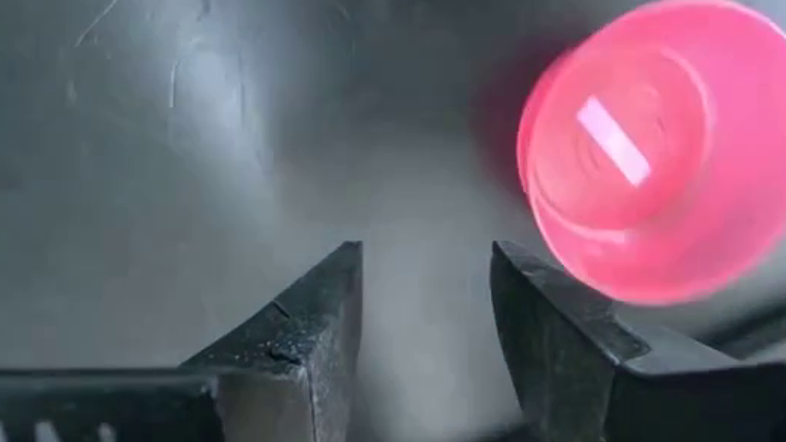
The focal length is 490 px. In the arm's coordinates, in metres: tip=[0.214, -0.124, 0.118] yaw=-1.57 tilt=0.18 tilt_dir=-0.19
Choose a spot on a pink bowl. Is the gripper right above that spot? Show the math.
Pink bowl: pixel (671, 127)
Where the gripper would land: (407, 179)
Error right in the picture ≈ 0.130 m
Error up in the picture ≈ 0.023 m
Picture right, in the arm's axes = (cos(yaw), sin(yaw)) = (cos(-1.57), sin(-1.57)) = (0.001, -1.000)
Picture up, in the arm's axes = (-sin(yaw), cos(yaw)) = (1.000, 0.001)
Move = error right · picture right + error up · picture up = 0.130 · (0.001, -1.000) + 0.023 · (1.000, 0.001) = (0.023, -0.130) m
New position = tip + move = (0.214, -0.124) + (0.023, -0.130) = (0.237, -0.254) m
Length of the move = √(0.023² + (-0.130)²) = 0.132 m
Lined up (within 0.02 m)? 0.132 ≥ 0.02, so no
